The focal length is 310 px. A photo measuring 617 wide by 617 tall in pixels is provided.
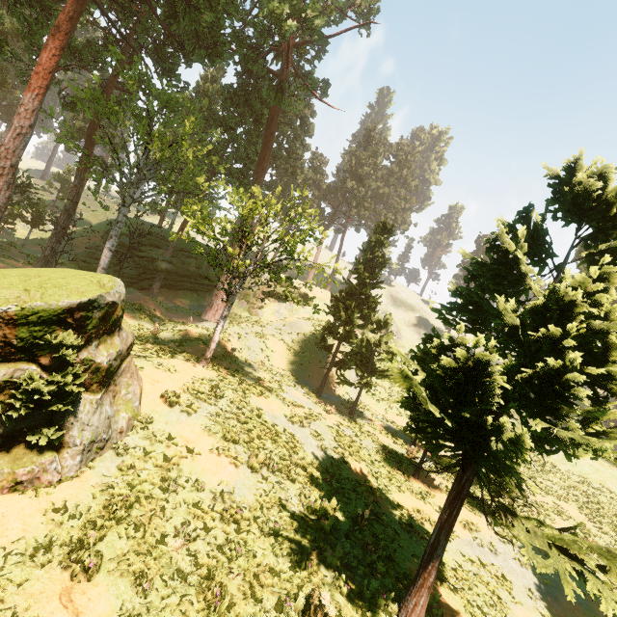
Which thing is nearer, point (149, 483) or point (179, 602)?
point (179, 602)

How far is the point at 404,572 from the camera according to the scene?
10539mm

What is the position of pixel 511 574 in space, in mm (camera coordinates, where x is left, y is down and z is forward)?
(-9060, 11858, 13773)

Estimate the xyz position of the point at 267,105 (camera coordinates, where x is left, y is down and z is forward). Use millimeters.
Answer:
(4653, -23044, 35031)

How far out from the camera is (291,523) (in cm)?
980

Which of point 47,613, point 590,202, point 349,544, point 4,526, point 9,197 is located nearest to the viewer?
point 47,613

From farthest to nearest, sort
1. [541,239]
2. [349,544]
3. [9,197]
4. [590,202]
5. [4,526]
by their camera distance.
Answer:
[9,197] → [349,544] → [541,239] → [590,202] → [4,526]

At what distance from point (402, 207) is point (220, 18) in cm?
4765

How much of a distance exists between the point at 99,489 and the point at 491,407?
980 cm

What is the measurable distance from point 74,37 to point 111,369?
2680 cm

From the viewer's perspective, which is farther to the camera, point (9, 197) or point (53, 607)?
point (9, 197)

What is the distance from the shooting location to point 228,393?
47.5ft

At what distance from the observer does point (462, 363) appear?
22.1 ft

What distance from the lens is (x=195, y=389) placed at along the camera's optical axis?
43.2 feet

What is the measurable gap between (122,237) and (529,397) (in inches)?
1571

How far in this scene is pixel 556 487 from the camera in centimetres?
2569

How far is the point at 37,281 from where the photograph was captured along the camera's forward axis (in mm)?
7465

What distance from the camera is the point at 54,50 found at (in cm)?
1753

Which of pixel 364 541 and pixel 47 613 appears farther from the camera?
pixel 364 541

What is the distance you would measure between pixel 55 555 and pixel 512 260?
12.8m

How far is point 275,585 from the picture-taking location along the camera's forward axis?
7.69m

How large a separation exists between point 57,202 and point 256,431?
69.2 meters

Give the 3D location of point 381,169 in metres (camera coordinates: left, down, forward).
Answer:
(-15.03, -28.76, 63.69)
